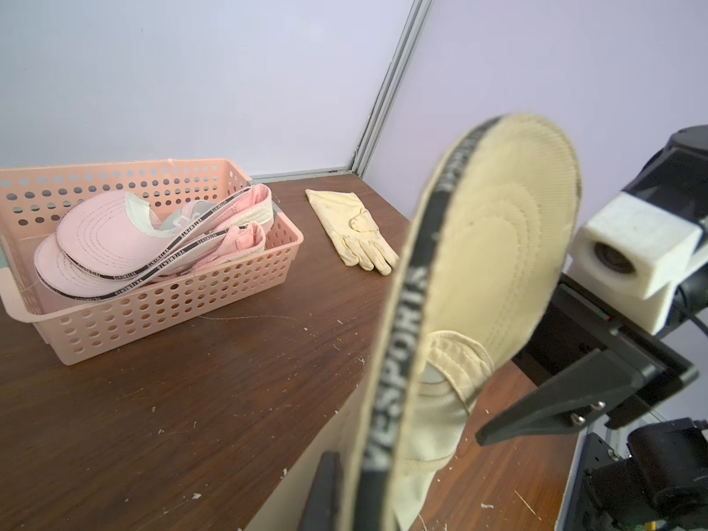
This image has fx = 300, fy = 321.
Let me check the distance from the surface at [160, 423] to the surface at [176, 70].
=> 44.1 centimetres.
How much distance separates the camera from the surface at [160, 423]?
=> 26.8 centimetres.
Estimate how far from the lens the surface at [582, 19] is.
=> 53.3 centimetres.
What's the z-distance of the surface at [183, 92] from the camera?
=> 45.7 centimetres.
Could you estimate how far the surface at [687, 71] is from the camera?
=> 47.3 centimetres.
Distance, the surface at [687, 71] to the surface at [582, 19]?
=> 16.6 centimetres.
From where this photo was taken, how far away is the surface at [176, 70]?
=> 43.4 centimetres.
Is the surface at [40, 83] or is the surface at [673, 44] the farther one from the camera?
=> The surface at [673, 44].
